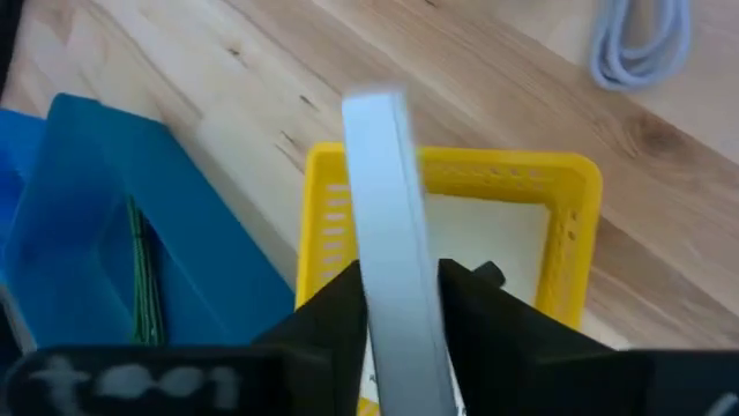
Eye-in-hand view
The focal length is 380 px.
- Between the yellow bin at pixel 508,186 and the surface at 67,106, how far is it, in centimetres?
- The distance is about 28.9 centimetres.
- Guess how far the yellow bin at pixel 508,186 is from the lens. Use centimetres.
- Estimated at 15.1 centimetres.
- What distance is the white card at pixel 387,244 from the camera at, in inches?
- 3.3 inches or so.
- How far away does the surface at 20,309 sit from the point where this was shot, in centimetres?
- The depth is 30.2 centimetres.
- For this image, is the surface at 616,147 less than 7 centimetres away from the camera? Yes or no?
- No.
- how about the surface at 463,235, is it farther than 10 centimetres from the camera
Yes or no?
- Yes.
